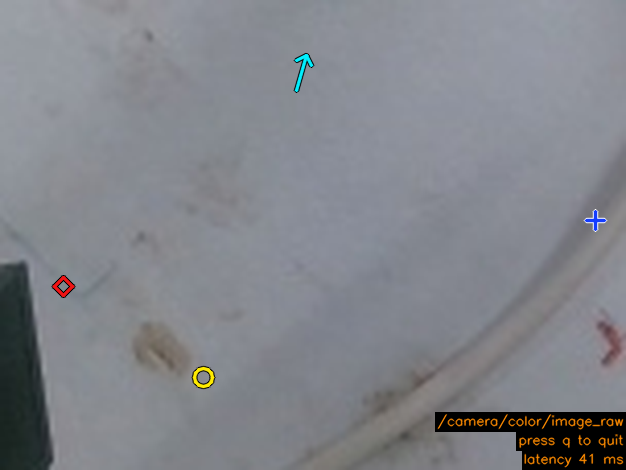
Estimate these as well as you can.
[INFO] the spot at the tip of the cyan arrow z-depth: 228 mm
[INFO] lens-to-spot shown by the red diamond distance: 226 mm
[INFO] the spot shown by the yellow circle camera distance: 221 mm
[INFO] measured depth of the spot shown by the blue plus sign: 217 mm
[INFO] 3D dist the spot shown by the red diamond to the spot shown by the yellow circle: 42 mm
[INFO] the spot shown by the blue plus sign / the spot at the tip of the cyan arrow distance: 83 mm
